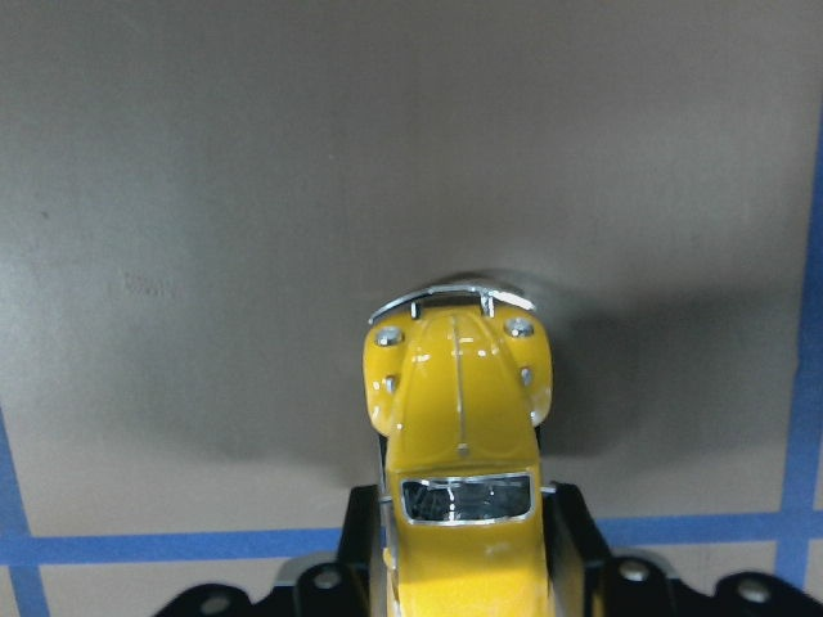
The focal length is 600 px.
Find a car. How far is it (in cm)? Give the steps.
Location: (459, 426)
Endpoints: (382, 450), (539, 450)
Size in pixels = 539 - 382 = 157 px
Real size: about 3.6 cm
Distance = focal length * real size / size in pixels = 600 * 3.6 / 157 = 13.8 cm
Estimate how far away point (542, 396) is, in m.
0.145
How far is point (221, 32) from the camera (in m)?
0.151
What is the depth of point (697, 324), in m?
0.168
